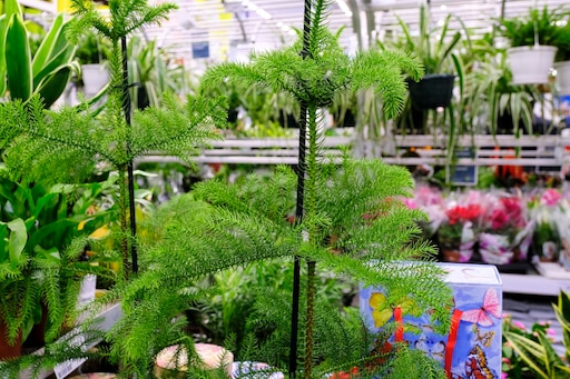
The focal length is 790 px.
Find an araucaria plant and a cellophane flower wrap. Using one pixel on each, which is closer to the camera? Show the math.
Araucaria plant: pixel (107, 121), depth ≈ 128.2 cm
Cellophane flower wrap: pixel (505, 229), depth ≈ 260.9 cm
Comparison: 128.2 < 260.9
Answer: araucaria plant
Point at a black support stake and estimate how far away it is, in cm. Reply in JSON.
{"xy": [130, 163], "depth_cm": 128.7}
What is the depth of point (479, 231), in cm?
262.3
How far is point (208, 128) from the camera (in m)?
1.24
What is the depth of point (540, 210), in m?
2.59
